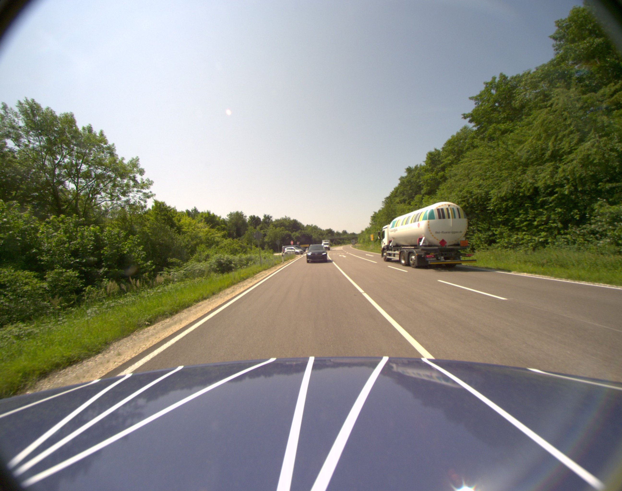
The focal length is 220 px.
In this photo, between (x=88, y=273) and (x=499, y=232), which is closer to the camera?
(x=88, y=273)

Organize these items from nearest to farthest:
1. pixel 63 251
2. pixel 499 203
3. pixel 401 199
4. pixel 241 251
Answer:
1. pixel 63 251
2. pixel 499 203
3. pixel 241 251
4. pixel 401 199

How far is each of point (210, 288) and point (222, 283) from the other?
1.03m

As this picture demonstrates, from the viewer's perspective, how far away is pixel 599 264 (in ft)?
29.6

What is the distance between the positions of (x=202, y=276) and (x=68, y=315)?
6.54 m

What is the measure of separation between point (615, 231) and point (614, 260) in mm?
3070

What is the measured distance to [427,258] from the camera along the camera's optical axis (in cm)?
1125

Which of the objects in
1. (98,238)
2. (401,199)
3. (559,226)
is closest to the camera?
(98,238)

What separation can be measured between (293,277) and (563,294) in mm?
9954

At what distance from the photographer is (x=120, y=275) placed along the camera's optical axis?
9149 mm

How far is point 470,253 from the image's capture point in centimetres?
1011

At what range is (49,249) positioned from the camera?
7887mm

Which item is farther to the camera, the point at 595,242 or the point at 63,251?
the point at 595,242

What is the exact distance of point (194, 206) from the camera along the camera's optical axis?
214 feet

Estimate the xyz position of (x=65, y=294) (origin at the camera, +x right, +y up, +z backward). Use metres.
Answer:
(-8.11, -1.53, -7.18)

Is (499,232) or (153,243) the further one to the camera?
(499,232)

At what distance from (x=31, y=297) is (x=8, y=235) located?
12.2 feet

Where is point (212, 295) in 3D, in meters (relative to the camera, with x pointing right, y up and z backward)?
(-3.63, -1.72, -7.94)

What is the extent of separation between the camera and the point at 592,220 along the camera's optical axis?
1141 cm

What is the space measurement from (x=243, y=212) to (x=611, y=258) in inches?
3014

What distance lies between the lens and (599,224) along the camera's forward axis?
36.7 ft

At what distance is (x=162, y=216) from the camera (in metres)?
18.9

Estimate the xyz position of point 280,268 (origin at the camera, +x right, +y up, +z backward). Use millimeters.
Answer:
(-2523, -1599, -17341)
